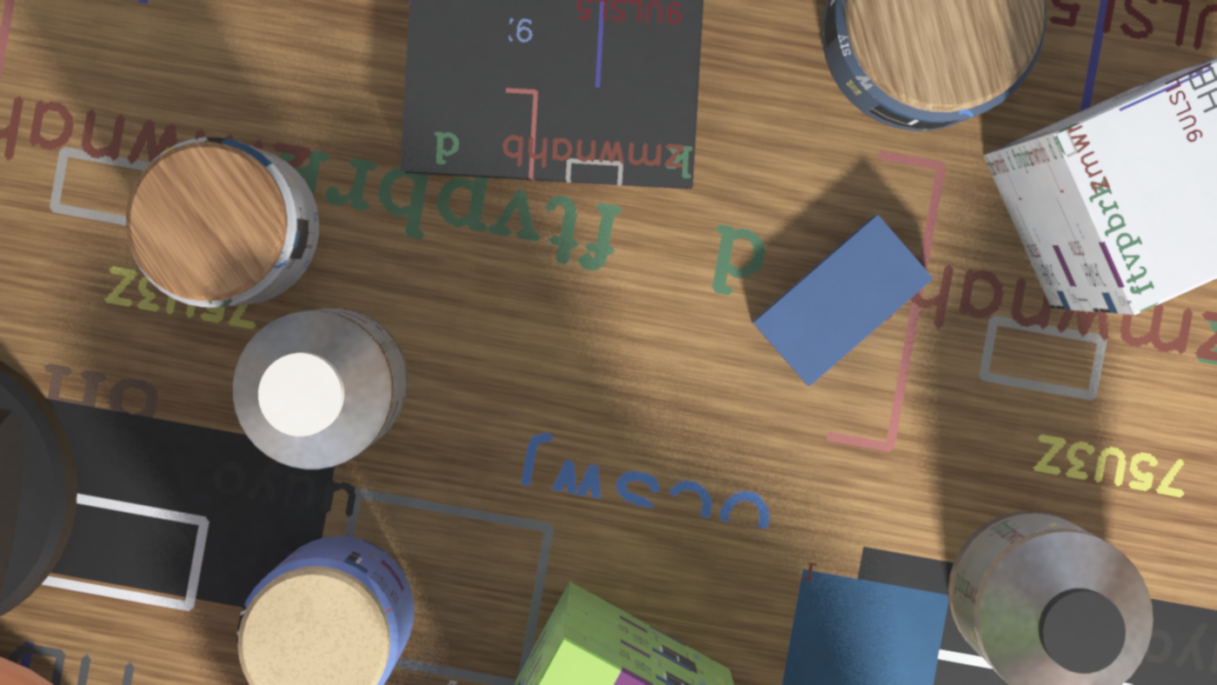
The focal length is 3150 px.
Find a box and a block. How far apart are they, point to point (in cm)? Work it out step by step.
Box: pixel (1120, 196), depth ≈ 108.7 cm
Block: pixel (842, 300), depth ≈ 126.9 cm
Offset across the image ≈ 8.9 cm
Depth offset = 126.9 - 108.7 = 18.2 cm
Straight-line distance = √(offset across the image² + depth offset²) = √(8.9² + 18.2²) = 20.3 cm
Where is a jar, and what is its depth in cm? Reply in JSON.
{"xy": [327, 617], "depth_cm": 117.0}
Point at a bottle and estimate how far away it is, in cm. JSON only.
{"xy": [1050, 602], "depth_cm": 115.2}
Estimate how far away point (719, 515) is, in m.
1.295
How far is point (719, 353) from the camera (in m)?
1.293
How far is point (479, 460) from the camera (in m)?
1.294
